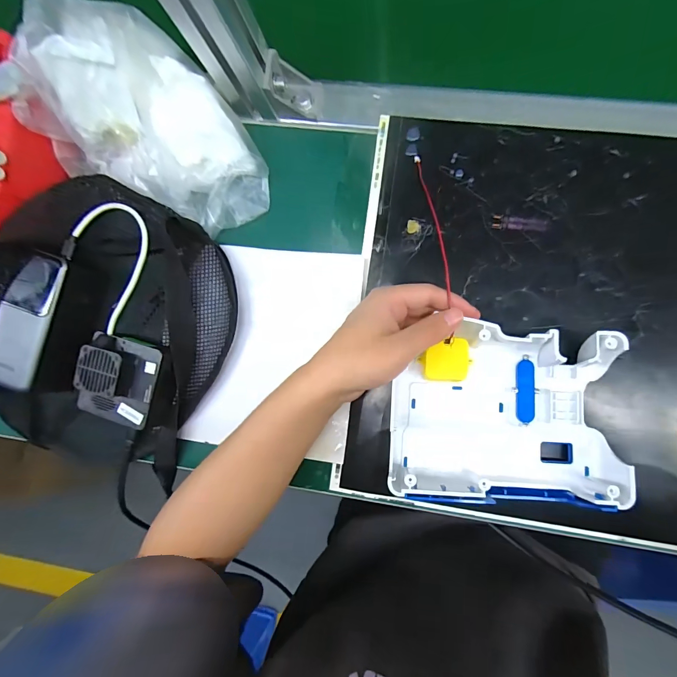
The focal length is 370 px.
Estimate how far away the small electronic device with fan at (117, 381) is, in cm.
33.6
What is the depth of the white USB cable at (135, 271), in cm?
33.1
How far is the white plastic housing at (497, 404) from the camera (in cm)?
30.1
